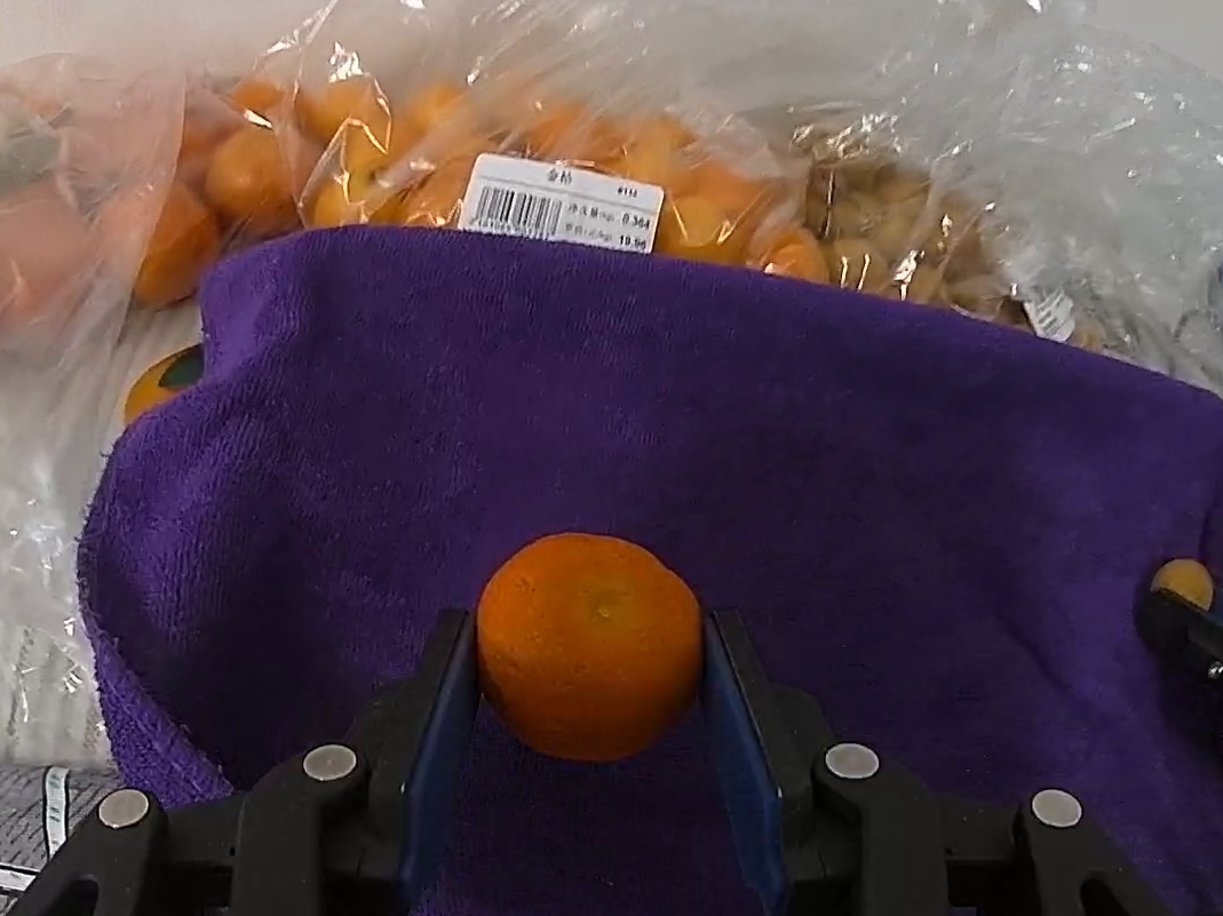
Assuming the round orange mandarin located at (589, 643) and the yellow fruit located at (1184, 578) were identical in real size, which would cover more pixels, the round orange mandarin located at (589, 643) or the yellow fruit located at (1184, 578)?

The round orange mandarin.

If the yellow fruit located at (1184, 578) had been mistakenly moved to exactly where the round orange mandarin located at (589, 643) is, which way would it need to go back in the image, left or right?

Right.

Sweeping your eyes across this photo in one direction, from which side, left or right, should you start so that the yellow fruit located at (1184, 578) is seen before the round orange mandarin located at (589, 643)?

Right.

Suppose both were swapped for identical balls at the same spots. Which ball would appear tinier, the round orange mandarin located at (589, 643) or the yellow fruit located at (1184, 578)?

The yellow fruit.

